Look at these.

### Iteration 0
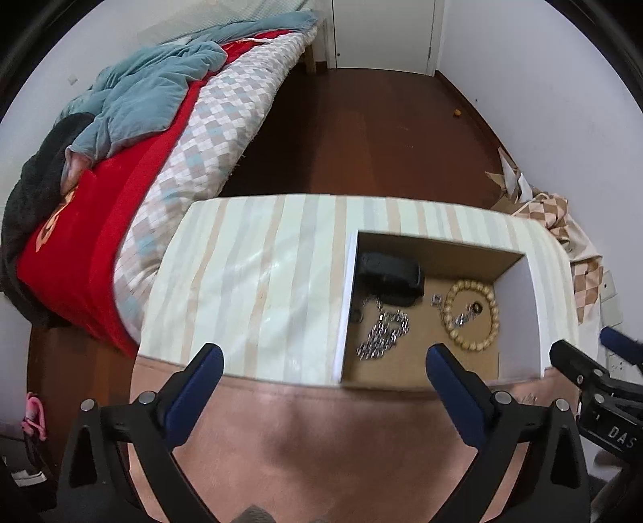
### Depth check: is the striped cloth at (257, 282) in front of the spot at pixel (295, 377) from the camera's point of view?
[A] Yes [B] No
B

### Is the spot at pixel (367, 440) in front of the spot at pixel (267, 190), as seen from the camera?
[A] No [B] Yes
B

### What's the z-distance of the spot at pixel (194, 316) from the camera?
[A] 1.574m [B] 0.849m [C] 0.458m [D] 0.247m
D


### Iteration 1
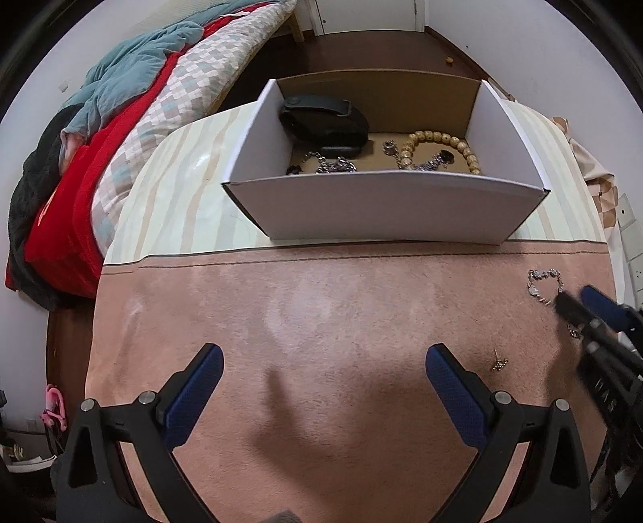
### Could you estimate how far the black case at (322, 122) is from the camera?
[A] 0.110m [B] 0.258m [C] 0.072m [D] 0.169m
D

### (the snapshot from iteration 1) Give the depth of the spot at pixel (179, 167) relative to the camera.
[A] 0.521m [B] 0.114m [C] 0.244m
C

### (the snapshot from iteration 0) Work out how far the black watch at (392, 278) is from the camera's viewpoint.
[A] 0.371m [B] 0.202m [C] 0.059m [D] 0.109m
B

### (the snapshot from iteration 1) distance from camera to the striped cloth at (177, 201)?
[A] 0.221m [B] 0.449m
A

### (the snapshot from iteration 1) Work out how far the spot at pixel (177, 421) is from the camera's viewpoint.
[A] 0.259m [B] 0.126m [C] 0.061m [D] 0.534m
C

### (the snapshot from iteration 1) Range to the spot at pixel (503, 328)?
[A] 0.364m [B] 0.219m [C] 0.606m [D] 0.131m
D

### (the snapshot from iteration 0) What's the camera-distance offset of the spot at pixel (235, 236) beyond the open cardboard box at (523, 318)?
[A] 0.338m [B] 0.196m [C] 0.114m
C

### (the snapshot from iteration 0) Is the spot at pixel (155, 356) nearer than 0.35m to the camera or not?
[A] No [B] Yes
B

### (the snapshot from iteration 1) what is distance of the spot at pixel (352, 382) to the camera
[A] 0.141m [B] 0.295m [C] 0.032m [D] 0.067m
A

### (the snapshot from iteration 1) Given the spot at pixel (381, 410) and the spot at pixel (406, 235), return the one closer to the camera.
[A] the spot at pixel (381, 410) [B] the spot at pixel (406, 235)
A

